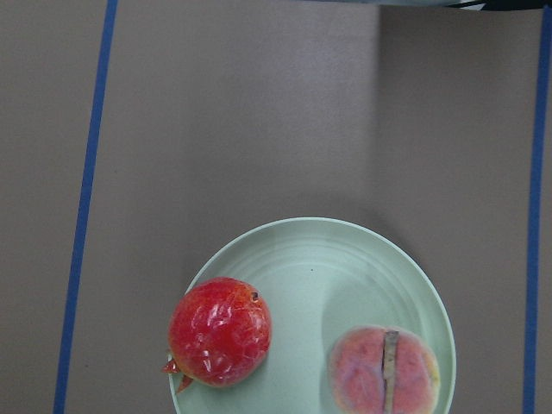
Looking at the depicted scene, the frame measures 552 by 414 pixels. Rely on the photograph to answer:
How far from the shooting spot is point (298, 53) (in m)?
0.372

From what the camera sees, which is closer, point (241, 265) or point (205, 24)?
point (241, 265)

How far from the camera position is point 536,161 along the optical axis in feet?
1.159

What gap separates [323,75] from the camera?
0.369m

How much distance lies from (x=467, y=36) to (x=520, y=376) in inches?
11.99

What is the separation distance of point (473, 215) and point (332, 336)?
0.536 feet

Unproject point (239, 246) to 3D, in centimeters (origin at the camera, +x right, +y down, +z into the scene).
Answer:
(-3.1, 3.4, 33.2)

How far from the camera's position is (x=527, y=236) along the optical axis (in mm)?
347

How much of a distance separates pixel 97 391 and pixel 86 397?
1.1 centimetres

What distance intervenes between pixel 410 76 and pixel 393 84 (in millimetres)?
17

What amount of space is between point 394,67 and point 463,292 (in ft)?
0.692

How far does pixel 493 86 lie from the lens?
1.184ft

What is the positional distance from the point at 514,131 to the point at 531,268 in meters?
0.122

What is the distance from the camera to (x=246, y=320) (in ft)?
0.930

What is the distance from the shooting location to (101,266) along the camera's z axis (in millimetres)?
361

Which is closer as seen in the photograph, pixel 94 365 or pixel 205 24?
pixel 94 365

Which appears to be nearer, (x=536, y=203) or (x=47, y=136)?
(x=536, y=203)

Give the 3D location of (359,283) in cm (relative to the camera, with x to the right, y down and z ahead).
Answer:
(7.2, 6.7, 34.4)

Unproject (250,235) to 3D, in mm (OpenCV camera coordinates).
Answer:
(-21, 25, 329)

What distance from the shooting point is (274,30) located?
0.375 meters

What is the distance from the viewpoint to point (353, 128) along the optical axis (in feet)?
1.190
